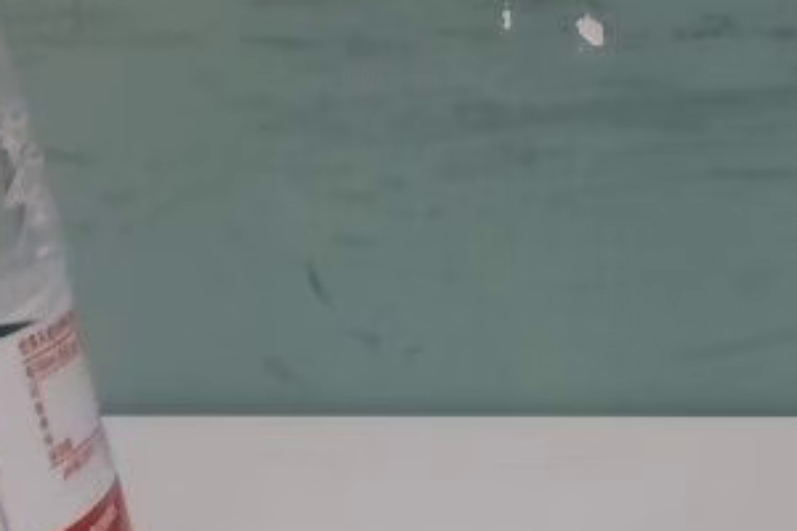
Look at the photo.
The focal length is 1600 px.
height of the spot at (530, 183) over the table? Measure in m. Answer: 0.077
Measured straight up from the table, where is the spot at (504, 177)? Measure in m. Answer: 0.079
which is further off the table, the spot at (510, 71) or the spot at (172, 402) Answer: spot at (510, 71)
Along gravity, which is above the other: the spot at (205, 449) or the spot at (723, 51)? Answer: spot at (723, 51)
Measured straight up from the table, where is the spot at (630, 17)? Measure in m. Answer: 0.126
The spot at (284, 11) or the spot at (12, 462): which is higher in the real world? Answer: spot at (284, 11)
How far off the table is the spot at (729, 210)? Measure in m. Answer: 0.066
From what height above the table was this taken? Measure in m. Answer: 0.183
